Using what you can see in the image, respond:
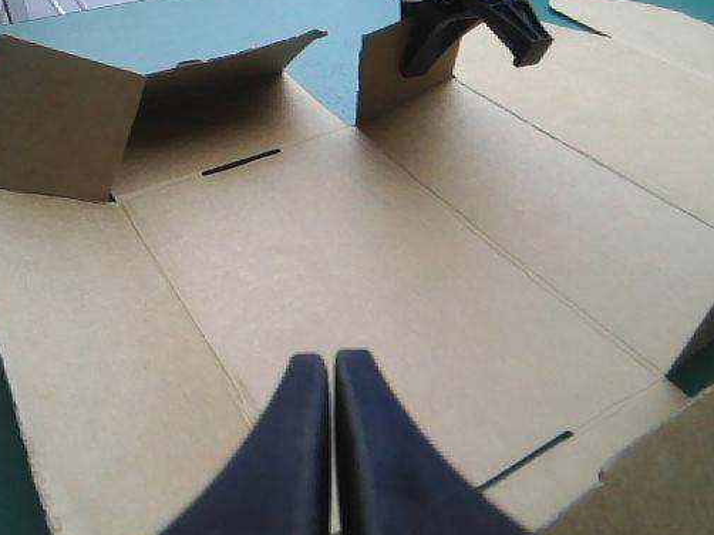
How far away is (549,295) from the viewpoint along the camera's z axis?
395mm

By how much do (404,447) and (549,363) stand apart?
11.34 inches

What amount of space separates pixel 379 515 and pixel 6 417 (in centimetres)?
31.5

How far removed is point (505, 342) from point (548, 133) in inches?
8.30

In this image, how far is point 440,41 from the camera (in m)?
0.49

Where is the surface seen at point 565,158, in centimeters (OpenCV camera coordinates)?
(14.4, -7.6, 49.3)

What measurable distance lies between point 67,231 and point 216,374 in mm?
141

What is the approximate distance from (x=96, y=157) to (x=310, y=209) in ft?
0.46

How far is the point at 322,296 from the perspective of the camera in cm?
39.5

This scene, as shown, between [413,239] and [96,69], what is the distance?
0.22 metres

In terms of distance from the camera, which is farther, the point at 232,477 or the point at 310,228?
the point at 310,228

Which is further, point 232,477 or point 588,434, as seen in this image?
point 588,434

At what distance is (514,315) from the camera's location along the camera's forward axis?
0.38 meters

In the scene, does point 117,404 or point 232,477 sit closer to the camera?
point 232,477

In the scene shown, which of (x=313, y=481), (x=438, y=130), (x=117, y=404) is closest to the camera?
(x=313, y=481)

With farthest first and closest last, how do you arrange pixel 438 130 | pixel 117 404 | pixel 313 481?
pixel 438 130
pixel 117 404
pixel 313 481

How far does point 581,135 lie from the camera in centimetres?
51.4

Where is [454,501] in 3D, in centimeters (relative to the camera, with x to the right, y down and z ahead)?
(1.0, 2.4, 7.6)

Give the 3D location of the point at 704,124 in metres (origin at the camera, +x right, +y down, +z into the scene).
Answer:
(0.253, -0.105, 0.525)

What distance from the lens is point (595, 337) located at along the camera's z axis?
372mm

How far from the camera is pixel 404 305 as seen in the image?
0.39 m

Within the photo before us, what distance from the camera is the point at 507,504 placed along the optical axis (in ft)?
1.00

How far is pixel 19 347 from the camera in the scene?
33.1 centimetres
